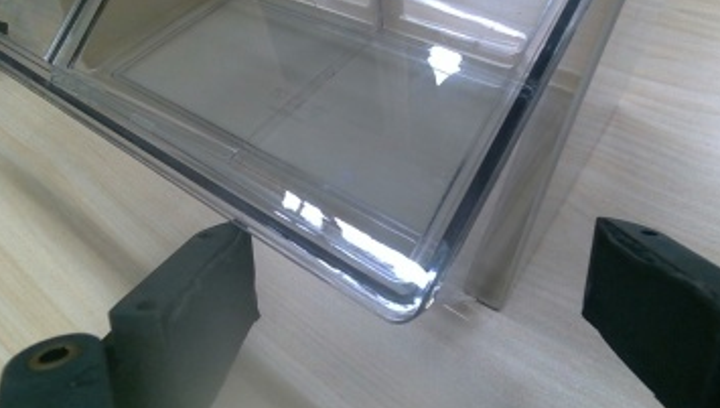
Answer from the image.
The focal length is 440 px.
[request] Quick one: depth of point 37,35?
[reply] 31.5 cm
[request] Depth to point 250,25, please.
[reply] 28.7 cm
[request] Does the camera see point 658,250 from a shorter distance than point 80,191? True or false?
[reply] true
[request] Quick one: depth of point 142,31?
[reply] 29.6 cm
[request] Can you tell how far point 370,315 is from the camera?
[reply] 16.1 cm
